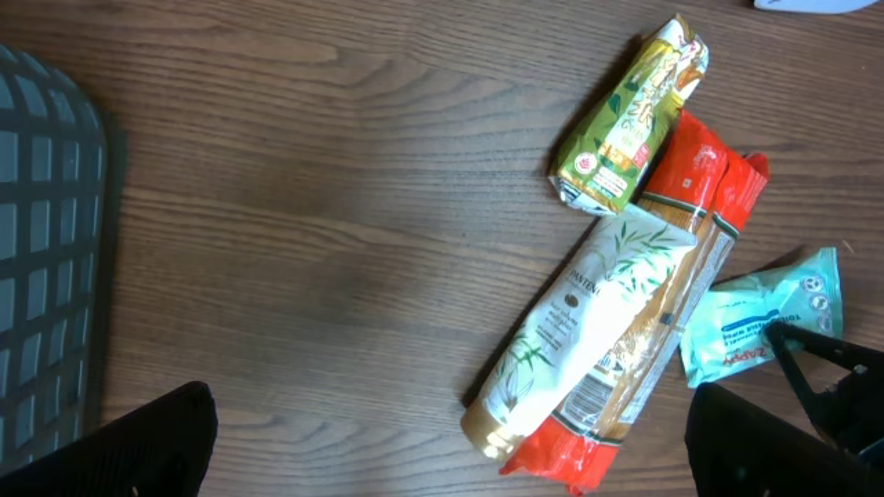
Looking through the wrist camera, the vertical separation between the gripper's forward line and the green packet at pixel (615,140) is 0.6 cm up.
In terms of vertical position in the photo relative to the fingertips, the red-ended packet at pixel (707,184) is further up.
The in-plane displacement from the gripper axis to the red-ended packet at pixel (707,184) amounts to 18.2 cm to the right and 2.2 cm down.
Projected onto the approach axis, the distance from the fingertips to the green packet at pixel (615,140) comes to 23.1 cm.
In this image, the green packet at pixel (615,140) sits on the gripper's right.
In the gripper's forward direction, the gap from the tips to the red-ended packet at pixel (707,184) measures 22.6 cm.
